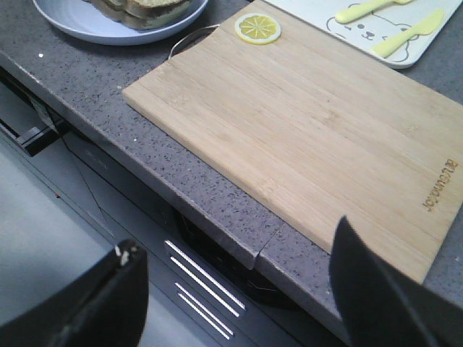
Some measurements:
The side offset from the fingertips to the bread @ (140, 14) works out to 4 in to the left.
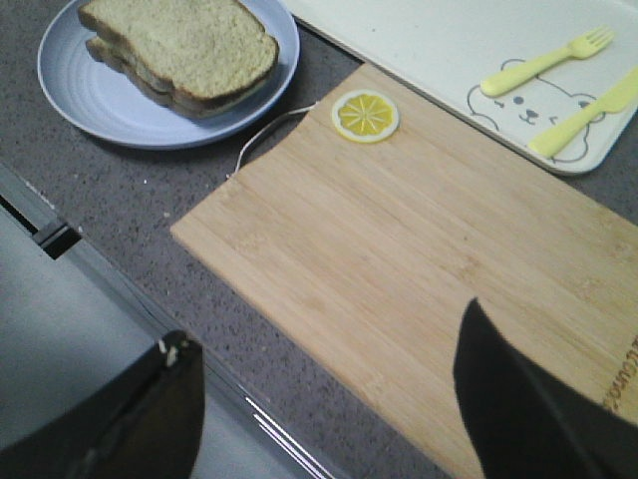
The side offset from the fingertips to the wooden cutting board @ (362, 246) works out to 1 in to the right.
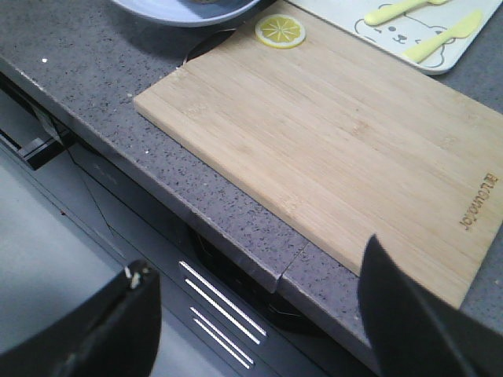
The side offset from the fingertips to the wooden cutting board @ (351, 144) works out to 4 in to the right.
